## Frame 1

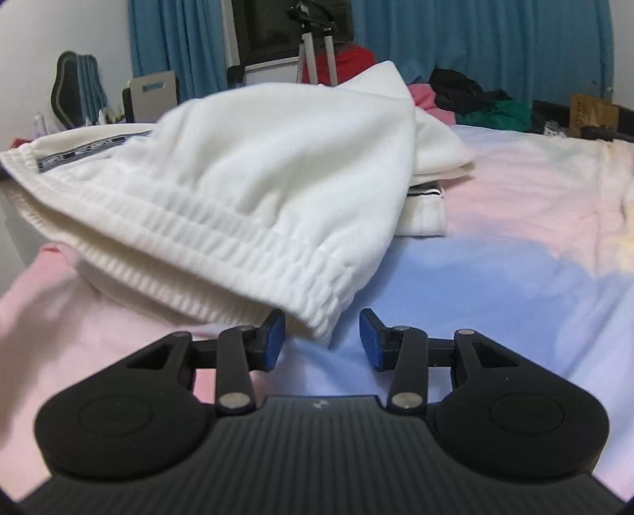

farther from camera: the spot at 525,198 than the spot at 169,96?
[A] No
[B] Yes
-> A
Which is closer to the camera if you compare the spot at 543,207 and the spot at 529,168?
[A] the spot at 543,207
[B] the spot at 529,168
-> A
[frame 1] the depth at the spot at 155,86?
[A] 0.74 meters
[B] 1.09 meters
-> B
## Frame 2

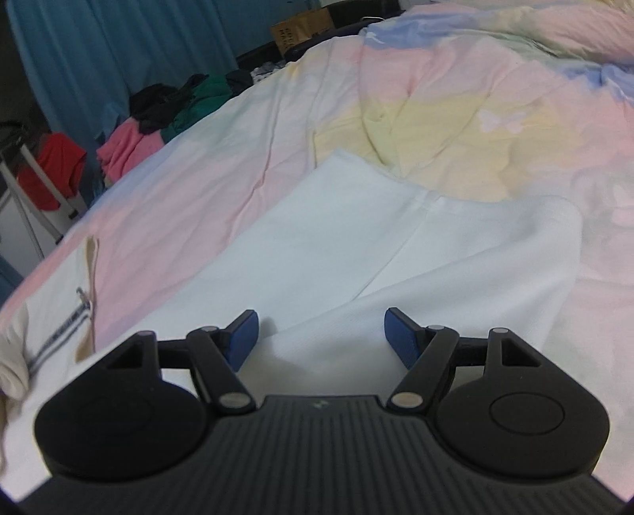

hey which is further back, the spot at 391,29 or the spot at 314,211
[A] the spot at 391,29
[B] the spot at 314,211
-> A
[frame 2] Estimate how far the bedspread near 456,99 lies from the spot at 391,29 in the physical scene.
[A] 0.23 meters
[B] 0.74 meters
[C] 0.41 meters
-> C
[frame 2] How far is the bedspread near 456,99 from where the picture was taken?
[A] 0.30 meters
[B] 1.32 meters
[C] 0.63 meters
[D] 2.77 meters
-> A
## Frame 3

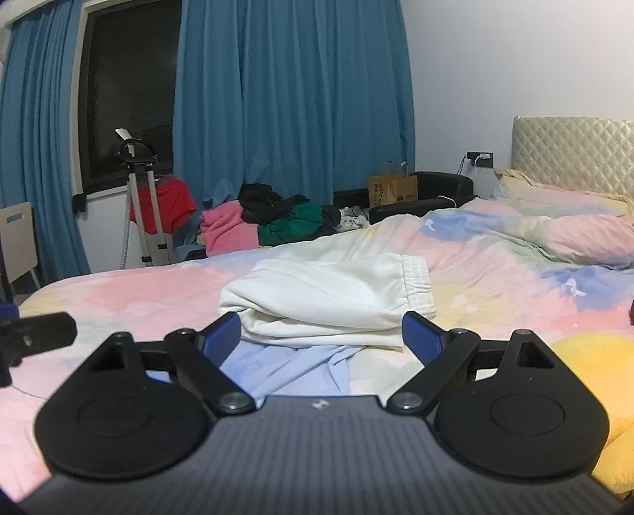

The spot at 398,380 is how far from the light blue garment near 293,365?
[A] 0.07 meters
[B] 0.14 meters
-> B
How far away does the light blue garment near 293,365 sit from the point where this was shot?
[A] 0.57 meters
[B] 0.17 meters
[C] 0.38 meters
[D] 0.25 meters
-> C
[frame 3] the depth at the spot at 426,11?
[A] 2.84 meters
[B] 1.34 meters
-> B
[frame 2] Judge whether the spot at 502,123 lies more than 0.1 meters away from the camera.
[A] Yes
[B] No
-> A
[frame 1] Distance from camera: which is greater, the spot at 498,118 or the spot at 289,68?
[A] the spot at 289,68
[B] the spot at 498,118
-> A
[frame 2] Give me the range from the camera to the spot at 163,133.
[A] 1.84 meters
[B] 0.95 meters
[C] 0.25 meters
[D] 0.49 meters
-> B
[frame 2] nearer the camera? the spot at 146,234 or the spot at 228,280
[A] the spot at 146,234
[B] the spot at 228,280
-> B
